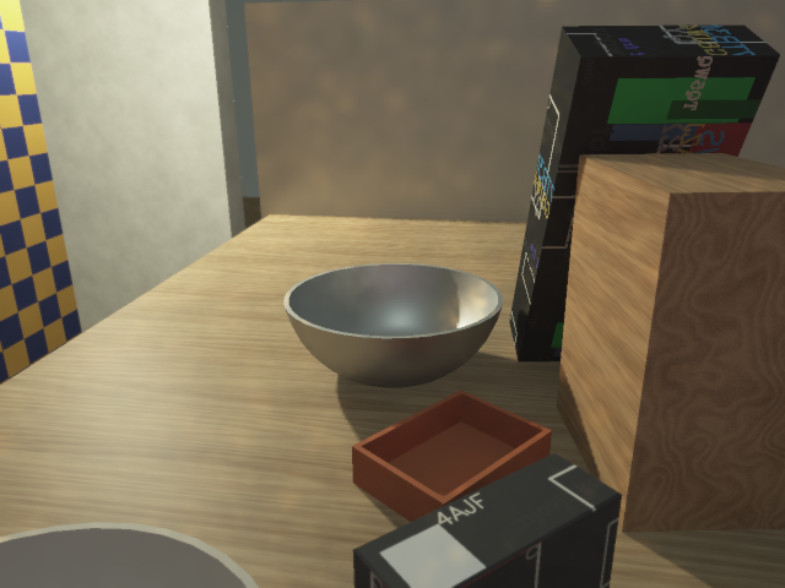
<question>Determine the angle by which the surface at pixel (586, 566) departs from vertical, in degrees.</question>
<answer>0</answer>
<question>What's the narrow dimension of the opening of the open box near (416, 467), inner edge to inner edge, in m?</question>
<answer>0.051</answer>
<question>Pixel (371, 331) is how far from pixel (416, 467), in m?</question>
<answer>0.156</answer>
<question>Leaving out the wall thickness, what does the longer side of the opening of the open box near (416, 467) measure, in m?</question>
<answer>0.071</answer>
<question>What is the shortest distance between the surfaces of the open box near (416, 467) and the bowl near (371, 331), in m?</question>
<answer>0.020</answer>
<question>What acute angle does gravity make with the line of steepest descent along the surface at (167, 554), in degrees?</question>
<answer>31</answer>
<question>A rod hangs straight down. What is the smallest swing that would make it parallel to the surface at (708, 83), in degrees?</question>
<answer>23</answer>
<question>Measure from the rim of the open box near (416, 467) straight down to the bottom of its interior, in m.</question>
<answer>0.017</answer>
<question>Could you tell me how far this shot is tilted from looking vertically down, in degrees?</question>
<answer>70</answer>
